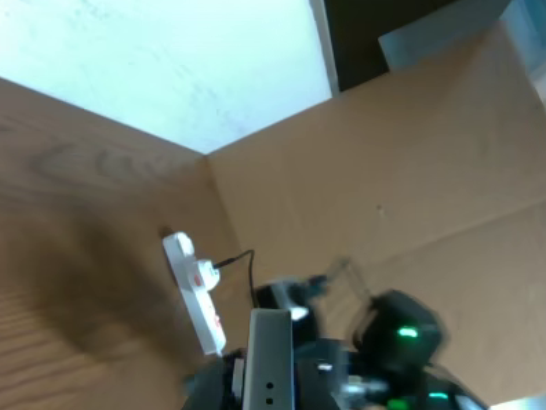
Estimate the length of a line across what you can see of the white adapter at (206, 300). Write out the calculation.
True span ≈ 20.3 cm
Endpoints: (180, 232), (224, 346)
Apparent span = √((224 − 180)² + (346 − 232)²) = 122 px
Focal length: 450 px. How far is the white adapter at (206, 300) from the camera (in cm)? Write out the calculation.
Distance from the camera = focal length × true span / apparent span = 450 × 20.3 / 122 = 74.9 cm
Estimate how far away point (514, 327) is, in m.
0.979
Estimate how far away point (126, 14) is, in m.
0.475
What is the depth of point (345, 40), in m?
1.018
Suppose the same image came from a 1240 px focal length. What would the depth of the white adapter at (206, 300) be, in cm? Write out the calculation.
Distance from the camera = focal length × true span / apparent span = 1240 × 20.3 / 122 = 206.3 cm
